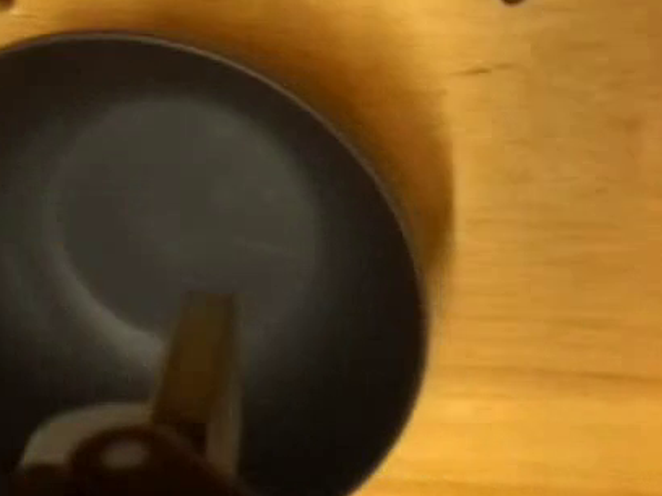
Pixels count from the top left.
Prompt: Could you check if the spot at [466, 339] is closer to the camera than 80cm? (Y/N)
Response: Y

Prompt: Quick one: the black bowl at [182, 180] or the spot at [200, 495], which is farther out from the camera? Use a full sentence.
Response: As for the spot at [200, 495] and the black bowl at [182, 180], the farther away is the black bowl at [182, 180].

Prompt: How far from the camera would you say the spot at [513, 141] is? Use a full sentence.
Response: Seen from the camera, the spot at [513, 141] lies at a depth of 37.5cm.

